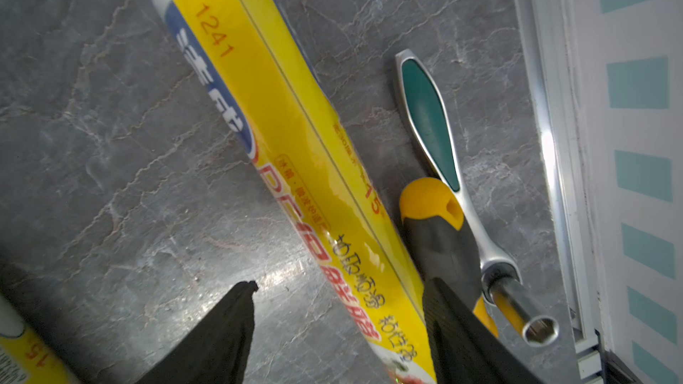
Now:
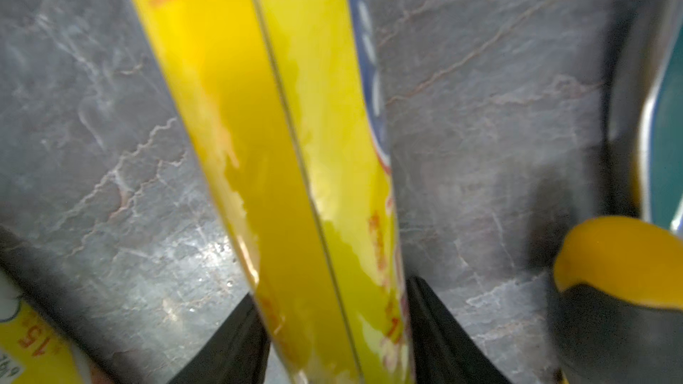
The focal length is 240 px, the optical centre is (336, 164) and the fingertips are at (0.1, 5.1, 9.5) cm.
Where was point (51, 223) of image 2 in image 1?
[56, 254]
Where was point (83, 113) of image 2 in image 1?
[89, 167]
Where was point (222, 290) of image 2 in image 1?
[191, 287]
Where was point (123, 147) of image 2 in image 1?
[117, 186]
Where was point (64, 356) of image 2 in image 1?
[59, 370]
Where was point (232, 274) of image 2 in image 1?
[199, 271]
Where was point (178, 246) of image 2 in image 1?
[156, 255]
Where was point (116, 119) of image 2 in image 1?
[112, 168]
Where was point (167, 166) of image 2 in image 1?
[147, 195]
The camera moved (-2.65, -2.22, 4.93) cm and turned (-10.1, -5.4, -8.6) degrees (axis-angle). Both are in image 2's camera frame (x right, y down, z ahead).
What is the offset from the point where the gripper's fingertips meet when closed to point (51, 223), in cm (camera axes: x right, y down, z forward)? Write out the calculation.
In image 1: (56, 254)
Lens distortion: small
Corrected for the turn = (56, 254) rotated by (10.1, 5.4, 8.6) degrees = (106, 167)
Shift in y = 167 - 223 = -56 px
Pixels from centre = 167 - 164 = 3 px
Depth = (focal length * move down - pixels from centre * move ahead) / shift = (240 * (-2.22) - 3 * 4.93) / (-56) = (-532.8 - 14.79) / (-56) = -547.59 / (-56) = 9.8 cm
Right of the camera = (x - centre x) * depth / focal length = (51 - 336) * 9.8 / 240 = -11.6 cm
Down from the camera = (y - centre y) * depth / focal length = (223 - 164) * 9.8 / 240 = 2.4 cm
Offset = (right, down, depth) - fingertips = (-11.6, 2.4, 9.8) - (0.1, 5.1, 9.5) = (-11.7, -2.7, 0.3) cm
If I closed now, would that point be between the fingertips? no
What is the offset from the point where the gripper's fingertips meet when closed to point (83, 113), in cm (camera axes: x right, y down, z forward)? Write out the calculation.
In image 1: (89, 167)
Lens distortion: small
Corrected for the turn = (89, 167) rotated by (10.1, 5.4, 8.6) degrees = (131, 93)
Shift in x = 131 - 83 = 48 px
Pixels from centre = 131 - 336 = -205 px
Depth = (focal length * move right - pixels from centre * move ahead) / shift = (240 * (-2.65) - (-205) * 4.93) / 48 = (-636 - (-1010.65)) / 48 = 374.65 / 48 = 7.8 cm
Right of the camera: about -8.2 cm
Down from the camera: about -1.5 cm
Offset = (right, down, depth) - fingertips = (-8.2, -1.5, 7.8) - (0.1, 5.1, 9.5) = (-8.3, -6.6, -1.7) cm
If I closed now, would that point be between the fingertips? no
